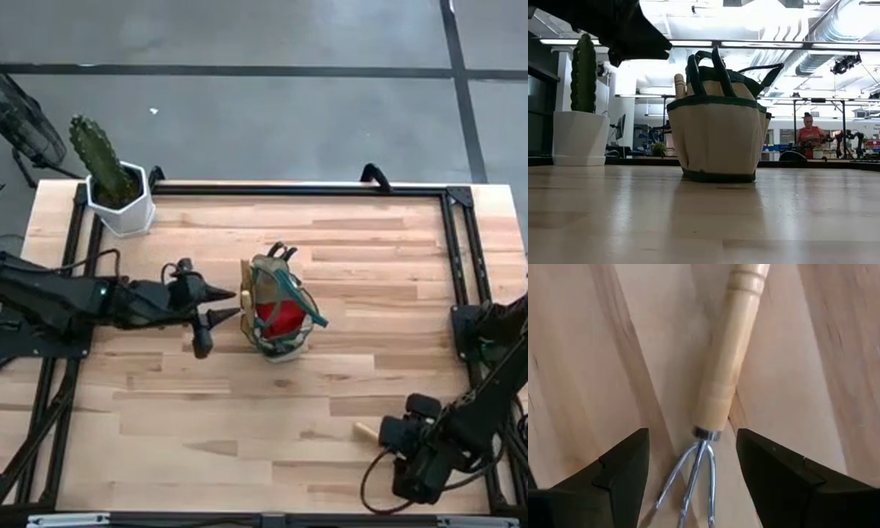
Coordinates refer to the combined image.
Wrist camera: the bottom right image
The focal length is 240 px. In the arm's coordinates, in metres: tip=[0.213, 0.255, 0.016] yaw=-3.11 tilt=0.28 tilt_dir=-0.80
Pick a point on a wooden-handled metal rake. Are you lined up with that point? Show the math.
Wooden-handled metal rake: at (727, 359)
Spot straight below the gripper: (700, 426)
Offset right in the image ≈ 0.012 m
Offset up in the image ≈ 0.035 m
Image right, in the arm's axes = (cos(yaw), sin(yaw)) = (cos(-3.11), sin(-3.11)) = (-1.000, -0.032)
Image up, in the arm's axes = (-sin(yaw), cos(yaw)) = (0.032, -1.000)
Move = offset right * image right + offset up * image up = 0.012 * (-1.000, -0.032) + 0.035 * (0.032, -1.000) = (-0.011, -0.035) m
Target = tip + move = (0.213, 0.255) + (-0.011, -0.035) = (0.202, 0.220) m
Length of the move = sqrt((-0.011)^2 + (-0.035)^2) = 0.037 m
Lined up (within 0.02 m)? 0.037 >= 0.02, so no
